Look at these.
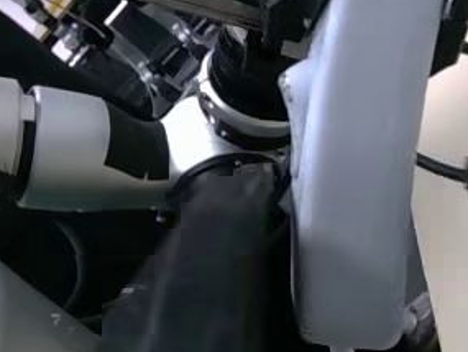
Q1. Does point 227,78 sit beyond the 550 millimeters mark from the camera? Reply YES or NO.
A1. NO

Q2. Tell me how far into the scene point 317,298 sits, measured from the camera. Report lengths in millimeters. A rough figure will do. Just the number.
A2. 89

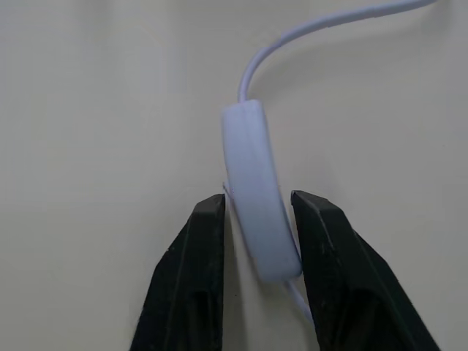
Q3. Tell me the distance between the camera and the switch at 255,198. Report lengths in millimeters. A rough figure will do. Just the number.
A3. 86

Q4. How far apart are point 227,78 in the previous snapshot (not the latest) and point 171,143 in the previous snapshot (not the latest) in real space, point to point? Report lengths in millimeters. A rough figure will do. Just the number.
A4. 63

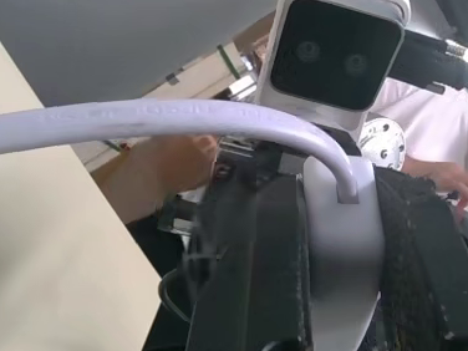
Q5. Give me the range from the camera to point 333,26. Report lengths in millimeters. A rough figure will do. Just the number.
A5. 157

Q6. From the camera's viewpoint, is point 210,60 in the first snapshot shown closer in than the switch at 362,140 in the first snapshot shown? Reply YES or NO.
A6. NO

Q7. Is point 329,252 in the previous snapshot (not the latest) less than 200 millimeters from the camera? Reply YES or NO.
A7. YES

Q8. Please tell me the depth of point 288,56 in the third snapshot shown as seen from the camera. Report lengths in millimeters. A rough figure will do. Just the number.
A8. 169

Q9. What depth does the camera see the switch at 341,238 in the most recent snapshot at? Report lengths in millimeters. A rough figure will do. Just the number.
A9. 84

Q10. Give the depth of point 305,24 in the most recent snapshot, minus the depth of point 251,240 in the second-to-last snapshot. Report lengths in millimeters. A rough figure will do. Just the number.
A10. 72

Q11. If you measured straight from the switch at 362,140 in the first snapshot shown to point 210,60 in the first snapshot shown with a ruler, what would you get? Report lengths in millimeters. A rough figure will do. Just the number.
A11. 244

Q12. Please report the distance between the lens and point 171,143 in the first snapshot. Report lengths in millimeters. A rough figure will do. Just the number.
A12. 356

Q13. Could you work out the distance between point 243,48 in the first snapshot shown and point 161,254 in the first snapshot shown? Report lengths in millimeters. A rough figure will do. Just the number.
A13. 219

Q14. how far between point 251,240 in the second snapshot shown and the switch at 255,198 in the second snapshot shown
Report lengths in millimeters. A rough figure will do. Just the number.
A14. 13

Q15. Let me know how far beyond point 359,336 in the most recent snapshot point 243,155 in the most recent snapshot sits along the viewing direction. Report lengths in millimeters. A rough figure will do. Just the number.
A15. 85

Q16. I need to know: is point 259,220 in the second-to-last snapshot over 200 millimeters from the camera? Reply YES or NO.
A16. NO

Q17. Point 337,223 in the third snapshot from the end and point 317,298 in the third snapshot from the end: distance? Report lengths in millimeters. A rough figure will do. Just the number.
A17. 11

